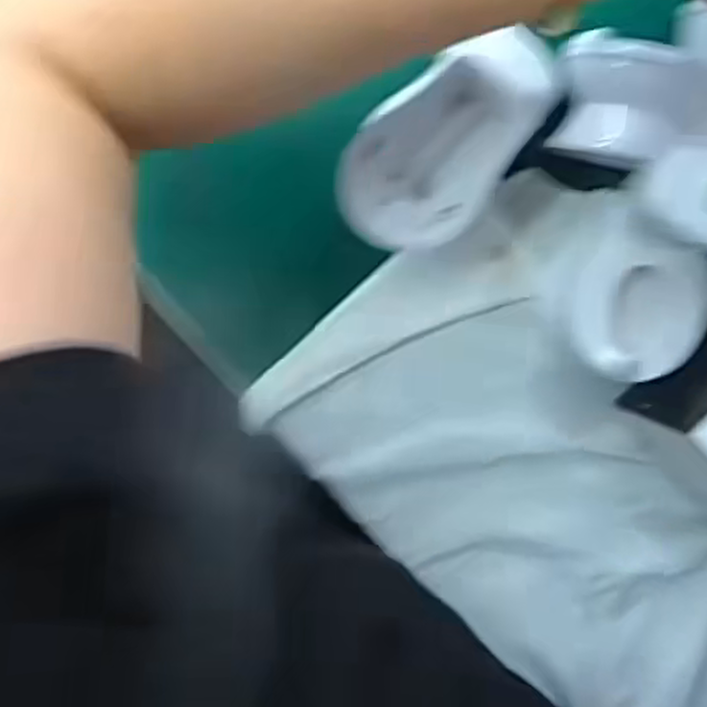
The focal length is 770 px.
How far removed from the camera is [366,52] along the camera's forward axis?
0.240m

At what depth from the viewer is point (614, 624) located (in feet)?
1.385

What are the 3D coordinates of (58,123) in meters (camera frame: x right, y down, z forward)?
(-0.083, -0.065, 0.205)

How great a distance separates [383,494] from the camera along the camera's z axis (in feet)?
1.370

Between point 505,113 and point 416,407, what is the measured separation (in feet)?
0.555

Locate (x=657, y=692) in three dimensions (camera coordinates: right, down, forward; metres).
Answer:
(0.159, 0.174, 0.428)

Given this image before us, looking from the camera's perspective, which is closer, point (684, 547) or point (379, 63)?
point (379, 63)

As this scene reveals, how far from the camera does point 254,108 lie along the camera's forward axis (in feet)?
0.796

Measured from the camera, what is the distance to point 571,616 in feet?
1.373

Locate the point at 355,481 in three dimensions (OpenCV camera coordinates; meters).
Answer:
(0.000, 0.065, 0.415)

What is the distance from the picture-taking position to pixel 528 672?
41.8 centimetres

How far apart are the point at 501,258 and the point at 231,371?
154 millimetres

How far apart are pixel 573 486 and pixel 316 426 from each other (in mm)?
142

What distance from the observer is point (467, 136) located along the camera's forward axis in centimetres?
32.6

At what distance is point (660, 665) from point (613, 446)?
0.117 meters

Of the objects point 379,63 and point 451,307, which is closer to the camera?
point 379,63

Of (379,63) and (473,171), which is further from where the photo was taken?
(473,171)

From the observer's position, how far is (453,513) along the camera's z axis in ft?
1.377

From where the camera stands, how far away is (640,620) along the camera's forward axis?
0.424 m

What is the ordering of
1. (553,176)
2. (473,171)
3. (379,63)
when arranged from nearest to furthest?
(379,63), (473,171), (553,176)

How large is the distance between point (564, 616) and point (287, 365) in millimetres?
195

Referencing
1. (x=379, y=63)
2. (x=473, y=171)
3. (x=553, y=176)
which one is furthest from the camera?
(x=553, y=176)
